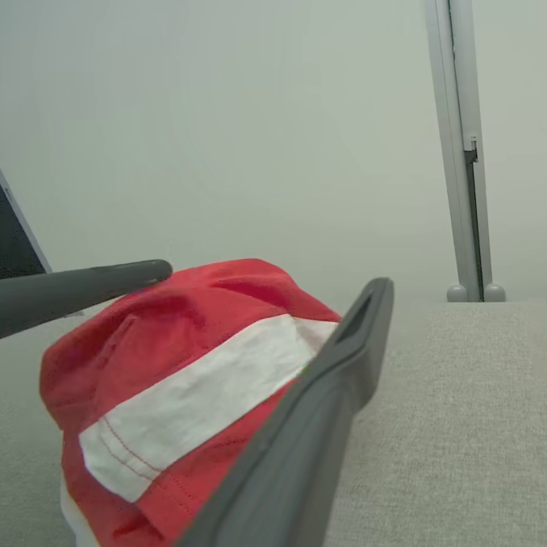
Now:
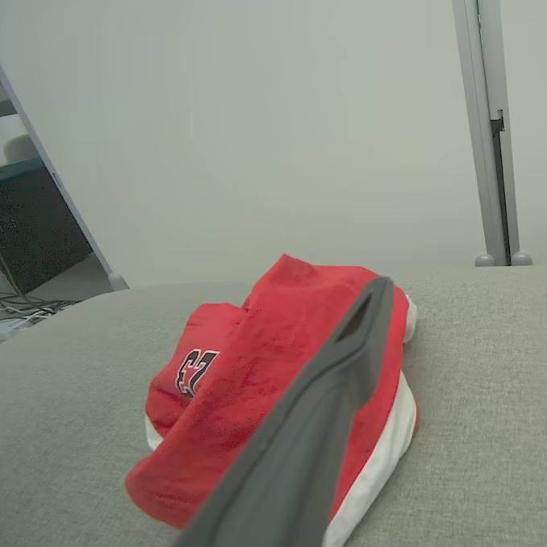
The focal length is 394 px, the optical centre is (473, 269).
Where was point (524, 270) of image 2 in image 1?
[495, 305]
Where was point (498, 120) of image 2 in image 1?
[471, 151]
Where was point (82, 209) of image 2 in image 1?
[33, 224]
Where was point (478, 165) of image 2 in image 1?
[451, 194]
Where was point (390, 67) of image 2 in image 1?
[362, 93]
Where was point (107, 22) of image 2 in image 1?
[70, 33]
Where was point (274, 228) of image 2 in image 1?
[237, 251]
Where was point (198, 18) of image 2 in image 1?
[165, 33]
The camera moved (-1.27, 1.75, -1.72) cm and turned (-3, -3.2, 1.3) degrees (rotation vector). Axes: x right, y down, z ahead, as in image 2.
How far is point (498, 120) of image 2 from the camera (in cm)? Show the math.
Same point in image 1: (471, 151)
Lens distortion: small
With the camera's turn undone = (471, 151) rotated by (3, 3.2, -1.3) degrees = (490, 128)
Disparity in x = 490 - 498 = -8 px, too small to triangulate
Depth ≈ 64.2 cm
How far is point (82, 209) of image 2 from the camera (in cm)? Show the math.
Same point in image 1: (33, 224)
Lens distortion: too large to triangulate
Depth ≈ 89.1 cm
